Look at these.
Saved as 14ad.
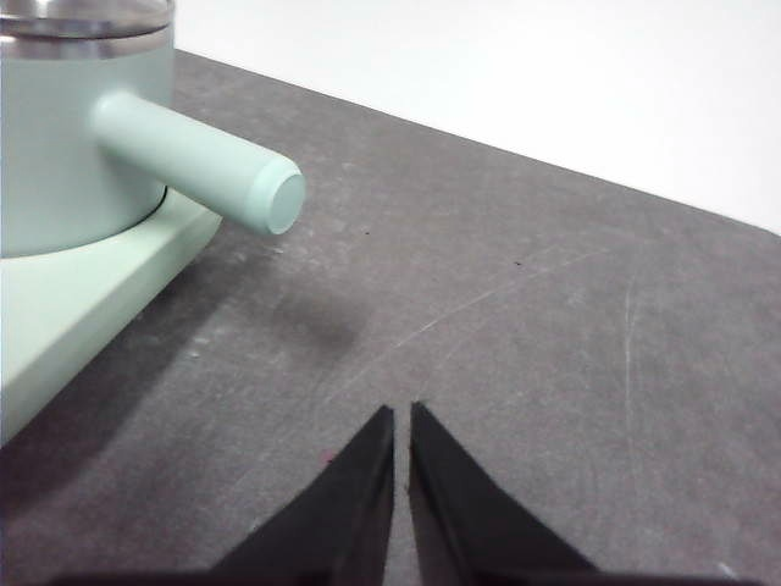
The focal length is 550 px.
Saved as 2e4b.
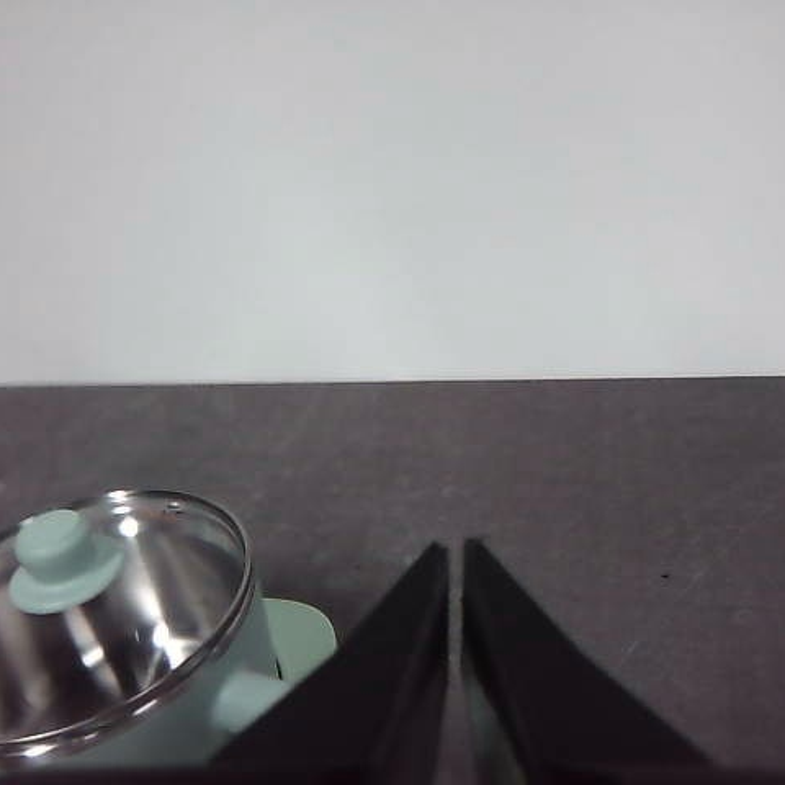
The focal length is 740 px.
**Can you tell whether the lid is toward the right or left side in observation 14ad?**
left

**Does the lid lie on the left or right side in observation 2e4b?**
left

